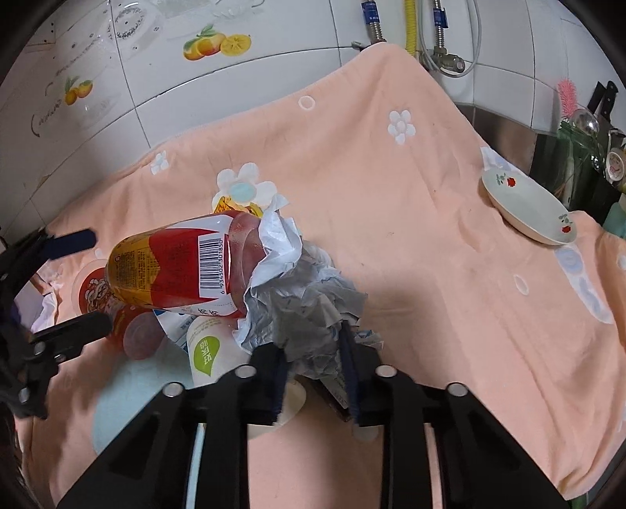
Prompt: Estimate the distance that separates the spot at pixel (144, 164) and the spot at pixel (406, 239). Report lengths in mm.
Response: Around 392 millimeters.

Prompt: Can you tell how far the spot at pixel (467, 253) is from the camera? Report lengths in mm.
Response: Around 221 millimeters.

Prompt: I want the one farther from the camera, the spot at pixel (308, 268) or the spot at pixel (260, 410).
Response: The spot at pixel (308, 268).

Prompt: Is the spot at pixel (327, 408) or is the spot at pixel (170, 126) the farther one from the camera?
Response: The spot at pixel (170, 126).

